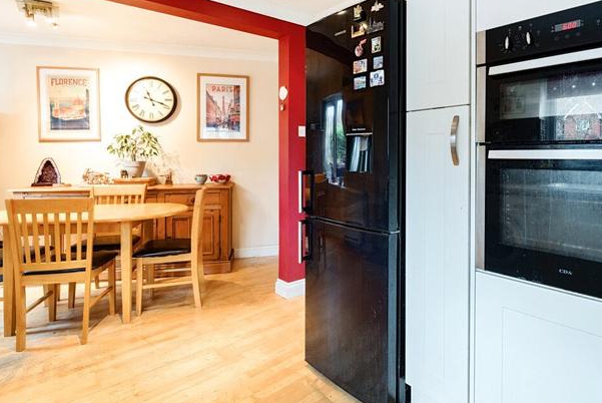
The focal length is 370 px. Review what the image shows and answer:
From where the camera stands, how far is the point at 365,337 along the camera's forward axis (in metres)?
1.82

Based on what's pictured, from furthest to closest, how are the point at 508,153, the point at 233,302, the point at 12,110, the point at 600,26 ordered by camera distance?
the point at 12,110, the point at 233,302, the point at 508,153, the point at 600,26

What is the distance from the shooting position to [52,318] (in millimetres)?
3167

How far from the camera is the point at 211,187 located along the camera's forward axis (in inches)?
164

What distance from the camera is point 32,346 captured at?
2.77 metres

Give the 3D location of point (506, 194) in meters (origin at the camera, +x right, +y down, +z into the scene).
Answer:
(0.77, -0.03, 1.25)

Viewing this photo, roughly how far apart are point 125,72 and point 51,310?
8.50 feet

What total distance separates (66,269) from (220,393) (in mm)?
1358

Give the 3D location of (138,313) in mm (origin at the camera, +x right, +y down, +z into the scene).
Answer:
(-1180, 813, 3177)

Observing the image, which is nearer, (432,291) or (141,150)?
(432,291)

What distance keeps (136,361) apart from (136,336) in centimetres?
36

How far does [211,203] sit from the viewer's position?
4257 mm

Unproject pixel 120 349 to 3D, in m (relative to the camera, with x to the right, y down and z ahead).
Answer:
(-1.08, 0.89, 2.66)

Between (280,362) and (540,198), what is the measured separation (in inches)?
69.8

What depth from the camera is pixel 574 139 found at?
1.05 m

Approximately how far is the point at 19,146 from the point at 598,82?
16.6ft

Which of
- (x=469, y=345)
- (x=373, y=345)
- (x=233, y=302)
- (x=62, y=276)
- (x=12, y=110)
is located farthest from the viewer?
(x=12, y=110)

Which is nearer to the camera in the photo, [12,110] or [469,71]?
[469,71]

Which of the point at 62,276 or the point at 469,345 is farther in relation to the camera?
the point at 62,276

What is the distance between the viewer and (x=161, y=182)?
449 cm

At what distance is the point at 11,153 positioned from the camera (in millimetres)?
4282

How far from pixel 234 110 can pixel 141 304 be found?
240cm

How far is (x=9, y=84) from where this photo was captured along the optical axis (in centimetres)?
419
